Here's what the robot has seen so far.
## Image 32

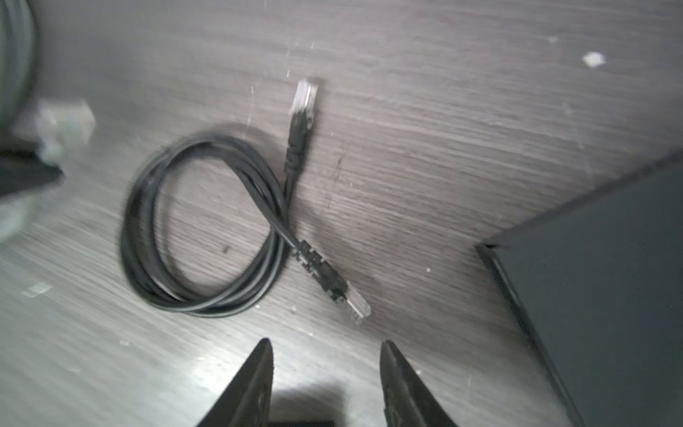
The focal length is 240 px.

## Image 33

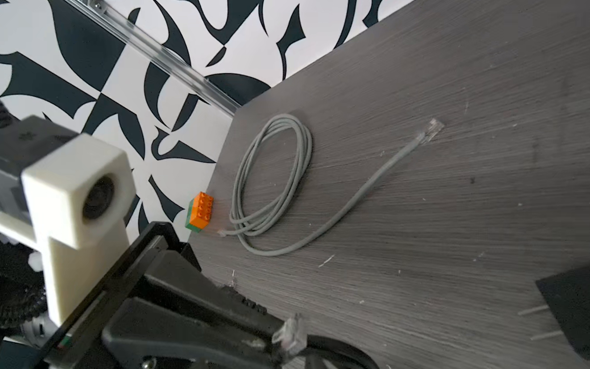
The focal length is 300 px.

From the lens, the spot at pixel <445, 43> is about 34.7 centimetres away.
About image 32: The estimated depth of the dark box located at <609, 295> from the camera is 8.6 centimetres.
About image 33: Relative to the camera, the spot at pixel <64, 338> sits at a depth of 12.0 centimetres.
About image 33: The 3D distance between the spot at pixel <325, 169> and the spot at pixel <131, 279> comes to 29.2 centimetres.
